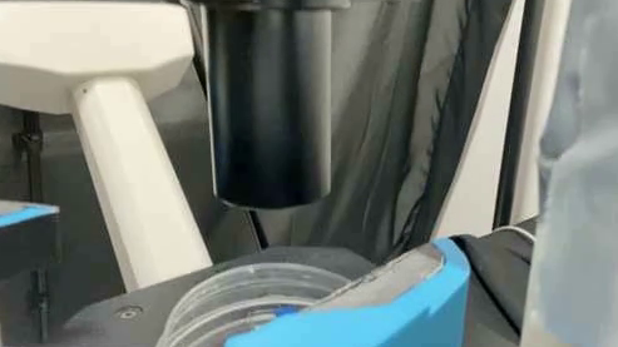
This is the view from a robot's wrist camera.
To fit around the black cylinder seen at (x=268, y=54), the fingers should spread 44 millimetres.
The black cylinder seen at (x=268, y=54) is at a depth of 187 millimetres.
End to end, the black cylinder seen at (x=268, y=54) spans about 70 millimetres.
